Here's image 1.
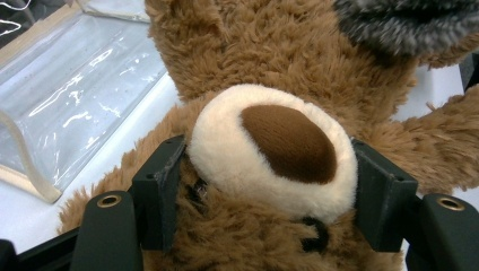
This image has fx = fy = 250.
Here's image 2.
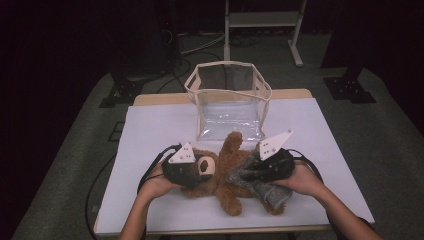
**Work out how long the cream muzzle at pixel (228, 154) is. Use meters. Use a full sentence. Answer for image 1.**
Physically, the cream muzzle at pixel (228, 154) is about 0.058 m in length.

